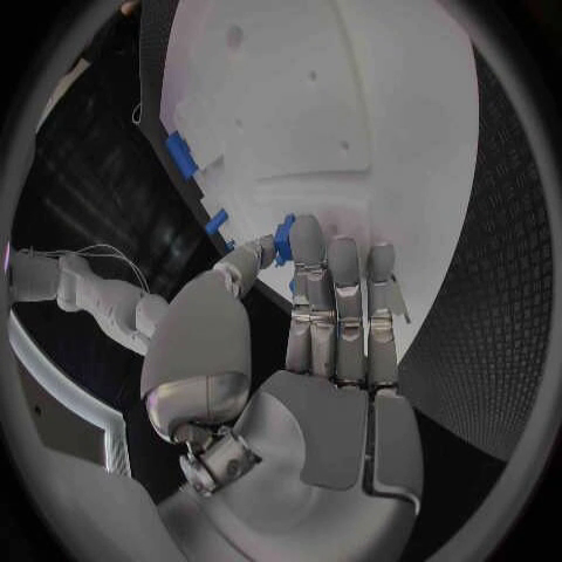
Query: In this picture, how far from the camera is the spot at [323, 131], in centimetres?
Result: 6.6
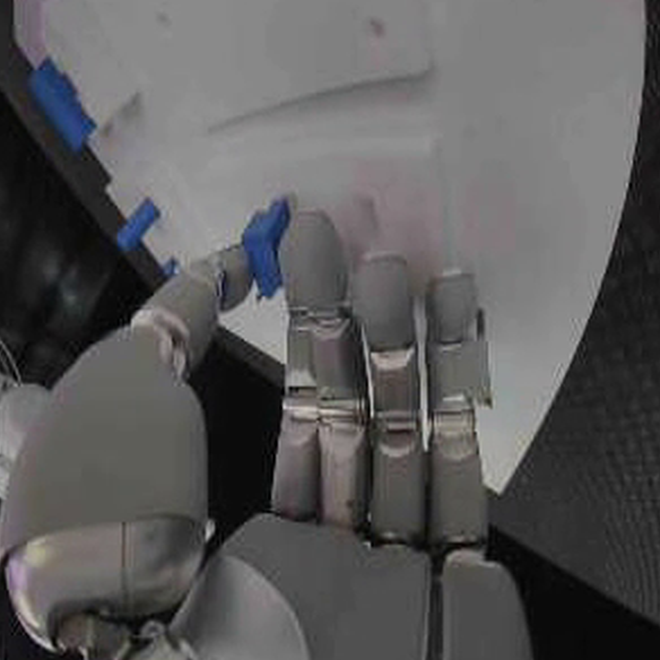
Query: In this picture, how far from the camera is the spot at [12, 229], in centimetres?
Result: 38.6
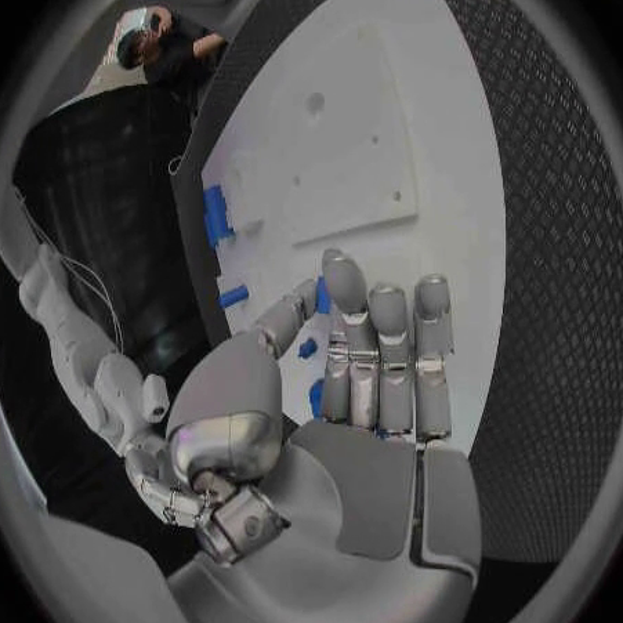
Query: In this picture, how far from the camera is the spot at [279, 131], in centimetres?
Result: 13.9
